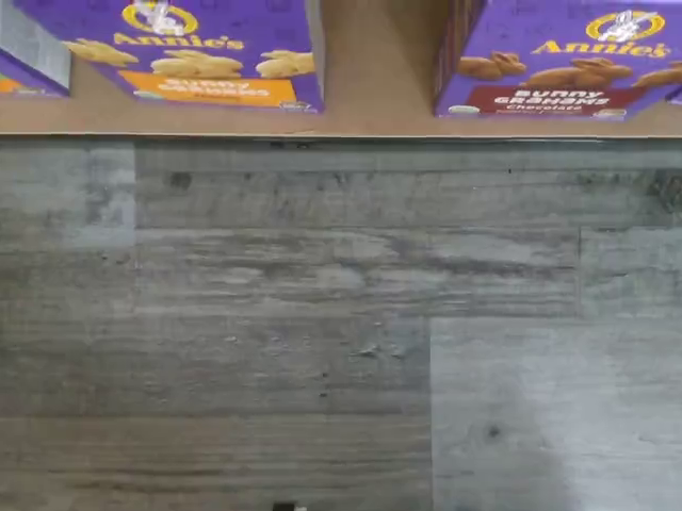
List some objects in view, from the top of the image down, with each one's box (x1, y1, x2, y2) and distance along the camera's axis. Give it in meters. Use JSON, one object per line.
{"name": "purple cracker box", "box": [436, 0, 682, 120], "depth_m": 0.342}
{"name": "purple cracker box", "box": [14, 0, 325, 113], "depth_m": 0.345}
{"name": "purple cracker box", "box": [0, 0, 71, 97], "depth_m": 0.418}

